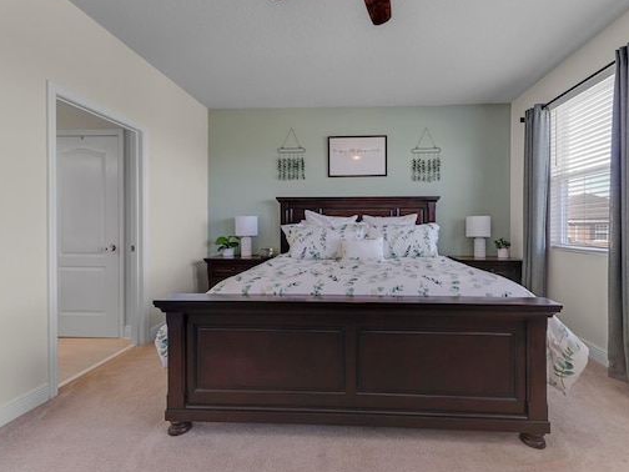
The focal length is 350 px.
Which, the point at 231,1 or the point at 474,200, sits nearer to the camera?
the point at 231,1

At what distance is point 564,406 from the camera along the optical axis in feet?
6.73

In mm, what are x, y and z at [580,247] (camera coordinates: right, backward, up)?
(2316, -2929, -102)

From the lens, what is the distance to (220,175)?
14.7 ft

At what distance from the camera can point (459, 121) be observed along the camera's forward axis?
13.5ft

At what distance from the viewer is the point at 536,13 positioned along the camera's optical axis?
7.64ft

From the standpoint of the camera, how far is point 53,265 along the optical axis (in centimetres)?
229

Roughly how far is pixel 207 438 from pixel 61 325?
2.59m

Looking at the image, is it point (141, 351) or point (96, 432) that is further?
point (141, 351)

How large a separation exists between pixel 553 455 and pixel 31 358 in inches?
114

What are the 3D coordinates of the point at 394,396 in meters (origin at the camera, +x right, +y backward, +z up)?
(0.41, -1.75, -0.81)

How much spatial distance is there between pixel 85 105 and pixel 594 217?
4.04 metres

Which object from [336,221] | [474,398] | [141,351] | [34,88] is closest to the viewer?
[474,398]

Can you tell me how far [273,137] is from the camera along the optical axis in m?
4.39

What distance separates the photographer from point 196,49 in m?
2.91

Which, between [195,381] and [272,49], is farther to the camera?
[272,49]

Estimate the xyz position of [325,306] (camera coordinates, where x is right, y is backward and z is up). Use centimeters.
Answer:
(6, -175, -36)

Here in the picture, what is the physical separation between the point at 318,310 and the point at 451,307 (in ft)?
2.14

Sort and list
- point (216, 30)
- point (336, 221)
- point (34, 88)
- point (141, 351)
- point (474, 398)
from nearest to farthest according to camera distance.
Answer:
point (474, 398), point (34, 88), point (216, 30), point (141, 351), point (336, 221)

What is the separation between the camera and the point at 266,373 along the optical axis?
1818 millimetres

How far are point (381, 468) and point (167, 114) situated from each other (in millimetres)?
3539

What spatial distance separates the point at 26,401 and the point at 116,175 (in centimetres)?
202

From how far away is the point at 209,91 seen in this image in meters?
3.85
